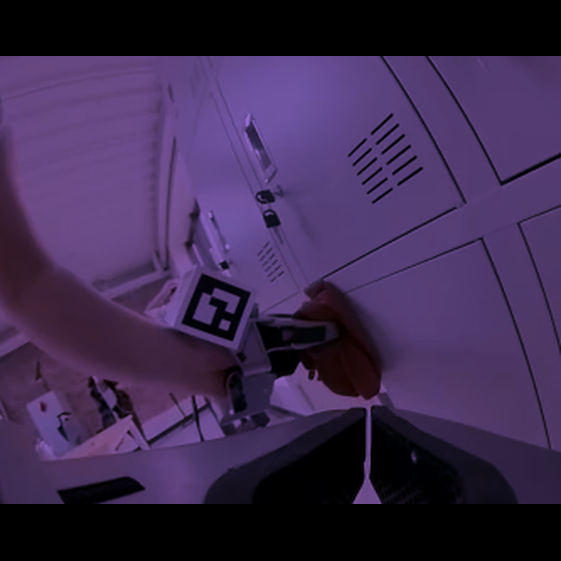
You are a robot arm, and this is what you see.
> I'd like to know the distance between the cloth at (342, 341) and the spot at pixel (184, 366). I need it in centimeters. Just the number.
17.8
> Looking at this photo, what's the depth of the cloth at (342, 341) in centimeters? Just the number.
30.1
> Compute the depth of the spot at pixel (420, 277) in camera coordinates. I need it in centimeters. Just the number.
21.1
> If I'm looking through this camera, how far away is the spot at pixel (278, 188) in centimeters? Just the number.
35.8
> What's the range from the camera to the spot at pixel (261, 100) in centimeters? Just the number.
33.0
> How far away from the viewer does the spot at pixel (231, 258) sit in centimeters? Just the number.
60.7
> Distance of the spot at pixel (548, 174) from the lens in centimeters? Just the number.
9.7
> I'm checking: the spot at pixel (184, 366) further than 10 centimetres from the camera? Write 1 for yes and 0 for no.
1
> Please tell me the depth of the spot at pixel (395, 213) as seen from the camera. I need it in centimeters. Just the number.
21.3
